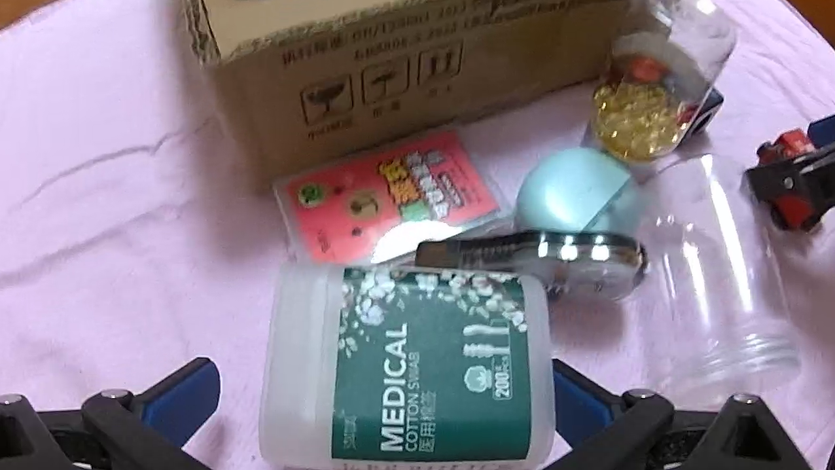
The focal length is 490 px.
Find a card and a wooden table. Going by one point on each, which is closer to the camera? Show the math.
Card: at (390, 201), depth ≈ 19.2 cm
Wooden table: at (11, 4), depth ≈ 33.0 cm
Depths: 19.2 < 33.0
Closer to the camera: card
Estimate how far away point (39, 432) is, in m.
0.068
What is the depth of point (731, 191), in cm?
15.4
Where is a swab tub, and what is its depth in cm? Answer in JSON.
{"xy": [410, 371], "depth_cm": 12.7}
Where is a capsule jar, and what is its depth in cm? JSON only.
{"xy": [656, 90], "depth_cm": 15.7}
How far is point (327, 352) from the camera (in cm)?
12.8
